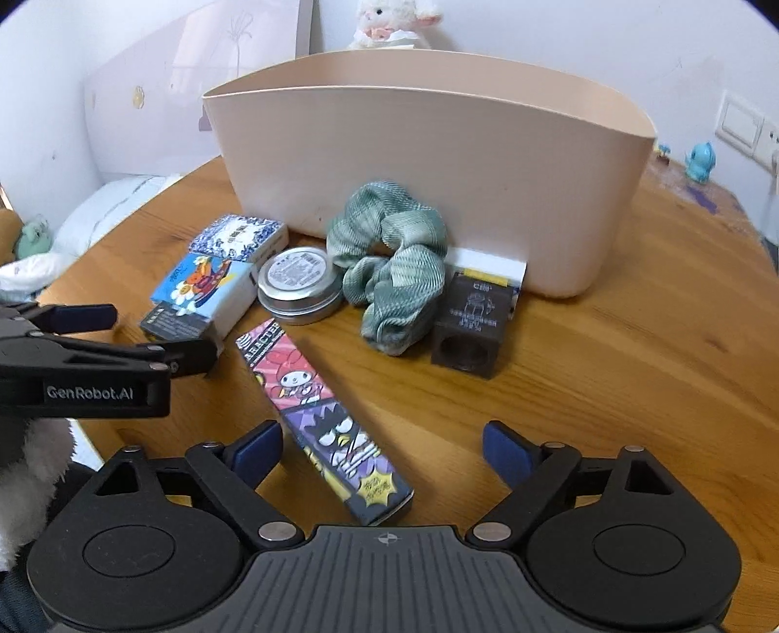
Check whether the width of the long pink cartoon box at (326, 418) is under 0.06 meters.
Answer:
yes
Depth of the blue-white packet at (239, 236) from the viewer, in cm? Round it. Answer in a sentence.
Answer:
From the viewpoint of this photo, the blue-white packet at (239, 236) is 23 centimeters away.
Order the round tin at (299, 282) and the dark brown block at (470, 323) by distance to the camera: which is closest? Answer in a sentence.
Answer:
Between the dark brown block at (470, 323) and the round tin at (299, 282), the nearer to the camera turns out to be the dark brown block.
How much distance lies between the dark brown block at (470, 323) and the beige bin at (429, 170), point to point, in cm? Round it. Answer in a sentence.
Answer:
The 3D distance between the dark brown block at (470, 323) and the beige bin at (429, 170) comes to 8 centimeters.
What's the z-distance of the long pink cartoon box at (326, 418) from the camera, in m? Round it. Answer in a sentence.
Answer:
The long pink cartoon box at (326, 418) is at a depth of 0.14 meters.
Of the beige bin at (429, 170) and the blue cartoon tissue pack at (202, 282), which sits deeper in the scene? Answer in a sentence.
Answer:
Out of the beige bin at (429, 170) and the blue cartoon tissue pack at (202, 282), the one further from the camera is the blue cartoon tissue pack.
